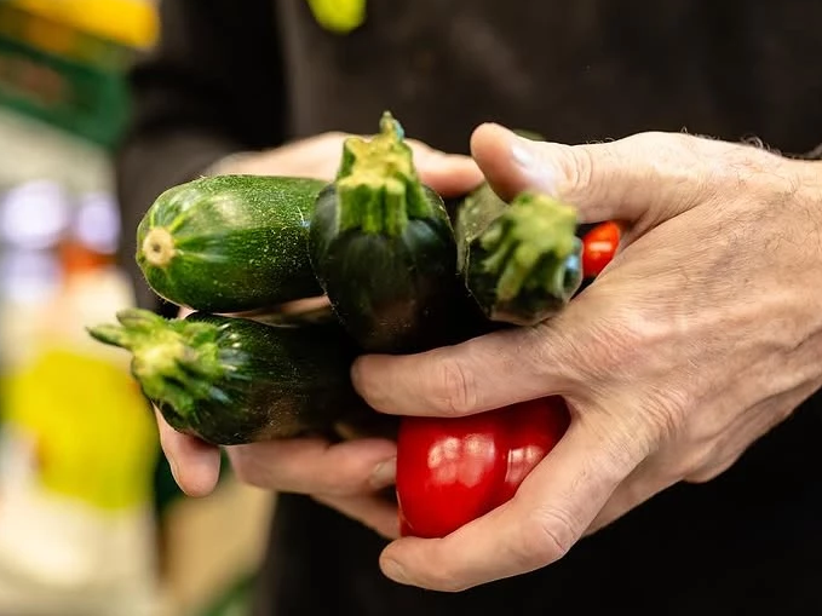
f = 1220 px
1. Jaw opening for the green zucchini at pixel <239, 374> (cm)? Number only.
3.6
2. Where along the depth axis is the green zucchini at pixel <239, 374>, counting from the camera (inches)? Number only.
13.7
